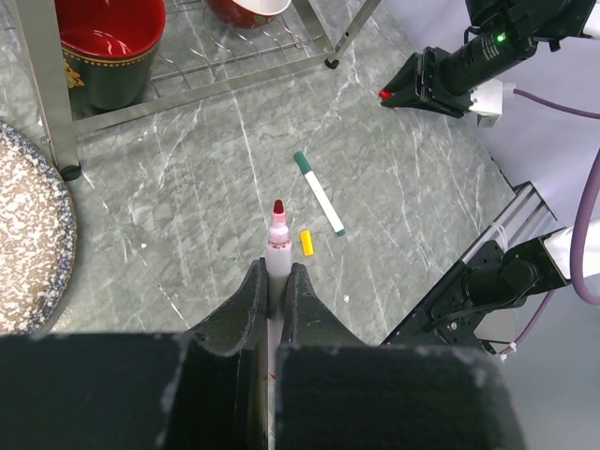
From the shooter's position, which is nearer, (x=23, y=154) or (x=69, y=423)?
(x=69, y=423)

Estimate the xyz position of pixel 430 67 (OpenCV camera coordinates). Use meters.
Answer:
(0.183, -0.222, 0.506)

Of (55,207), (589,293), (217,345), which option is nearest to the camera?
(217,345)

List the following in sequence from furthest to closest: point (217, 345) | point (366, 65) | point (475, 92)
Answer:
point (366, 65) → point (475, 92) → point (217, 345)

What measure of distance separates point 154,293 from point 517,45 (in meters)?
0.48

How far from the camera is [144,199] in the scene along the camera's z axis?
1.282ft

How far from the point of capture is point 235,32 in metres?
0.50

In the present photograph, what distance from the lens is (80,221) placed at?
0.36 meters

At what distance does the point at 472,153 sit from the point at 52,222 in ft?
2.11

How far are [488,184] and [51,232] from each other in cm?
65.5

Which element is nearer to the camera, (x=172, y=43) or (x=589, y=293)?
(x=589, y=293)

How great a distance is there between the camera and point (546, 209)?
699mm

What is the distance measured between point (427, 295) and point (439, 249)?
0.08 metres

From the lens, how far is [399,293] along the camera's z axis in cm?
49.8

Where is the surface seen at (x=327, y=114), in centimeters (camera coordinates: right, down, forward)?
(4.2, -16.4, 53.5)

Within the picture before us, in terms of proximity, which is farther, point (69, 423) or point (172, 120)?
point (172, 120)

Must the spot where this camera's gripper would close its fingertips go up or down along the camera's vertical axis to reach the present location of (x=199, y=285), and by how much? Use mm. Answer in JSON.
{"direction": "down", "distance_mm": 44}

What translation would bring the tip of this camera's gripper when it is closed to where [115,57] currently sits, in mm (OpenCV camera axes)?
(-137, -150, 134)

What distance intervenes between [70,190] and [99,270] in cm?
8.6

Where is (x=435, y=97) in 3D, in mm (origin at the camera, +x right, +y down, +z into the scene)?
(189, -180, 504)

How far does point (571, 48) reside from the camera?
0.56m

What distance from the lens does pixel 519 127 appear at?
0.67 metres

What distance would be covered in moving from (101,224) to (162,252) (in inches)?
2.56

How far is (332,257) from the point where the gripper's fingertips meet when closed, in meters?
0.32

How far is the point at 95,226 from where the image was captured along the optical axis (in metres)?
0.36

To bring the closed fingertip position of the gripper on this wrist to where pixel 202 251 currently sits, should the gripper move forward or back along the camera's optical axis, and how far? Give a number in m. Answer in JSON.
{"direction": "forward", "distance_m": 0.252}

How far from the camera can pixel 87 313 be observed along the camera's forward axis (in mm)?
339
